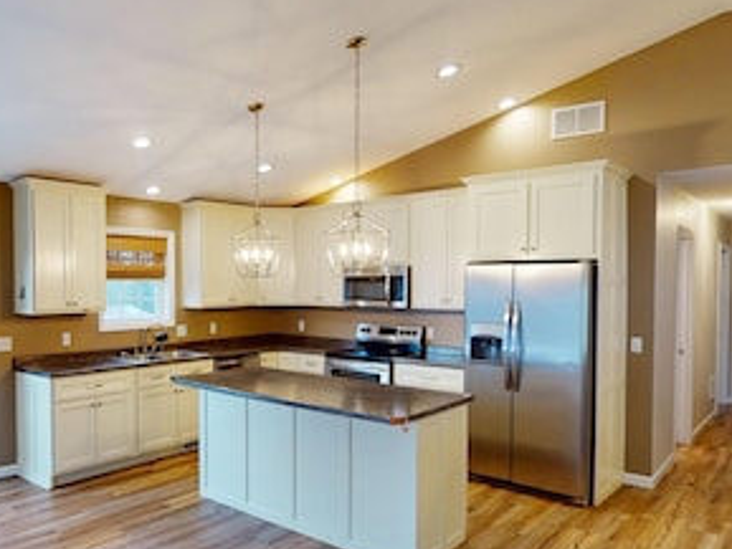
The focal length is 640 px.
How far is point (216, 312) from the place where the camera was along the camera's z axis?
21.3 feet

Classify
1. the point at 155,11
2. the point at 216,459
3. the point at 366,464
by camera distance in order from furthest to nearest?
1. the point at 216,459
2. the point at 366,464
3. the point at 155,11

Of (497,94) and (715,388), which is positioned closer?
(497,94)

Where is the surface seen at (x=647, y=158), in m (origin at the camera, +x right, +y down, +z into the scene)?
(2.02, -0.85, 5.18)

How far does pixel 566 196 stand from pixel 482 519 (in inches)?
91.1

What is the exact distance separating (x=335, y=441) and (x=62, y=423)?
2.25 m

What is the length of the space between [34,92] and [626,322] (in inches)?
177

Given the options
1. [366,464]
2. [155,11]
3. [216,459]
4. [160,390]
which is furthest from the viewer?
[160,390]

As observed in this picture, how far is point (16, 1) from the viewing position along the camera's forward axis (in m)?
2.71

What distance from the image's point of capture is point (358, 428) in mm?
3653

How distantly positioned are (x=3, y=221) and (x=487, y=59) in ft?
12.6

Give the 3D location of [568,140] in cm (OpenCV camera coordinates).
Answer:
(154, -105, 545)

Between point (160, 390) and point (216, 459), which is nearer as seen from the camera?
point (216, 459)

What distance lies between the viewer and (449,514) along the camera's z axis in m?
3.78

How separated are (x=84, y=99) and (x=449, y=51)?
7.73 ft

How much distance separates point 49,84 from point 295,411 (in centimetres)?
243

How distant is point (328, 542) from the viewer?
12.4ft

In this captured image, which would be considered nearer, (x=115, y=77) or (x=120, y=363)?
(x=115, y=77)

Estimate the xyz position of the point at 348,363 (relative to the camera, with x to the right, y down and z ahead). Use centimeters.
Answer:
(-21, 81, 574)

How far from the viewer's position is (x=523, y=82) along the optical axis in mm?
5193

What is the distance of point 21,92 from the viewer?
11.4 feet

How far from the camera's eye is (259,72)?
3.99m

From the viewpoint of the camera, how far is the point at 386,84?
463 cm
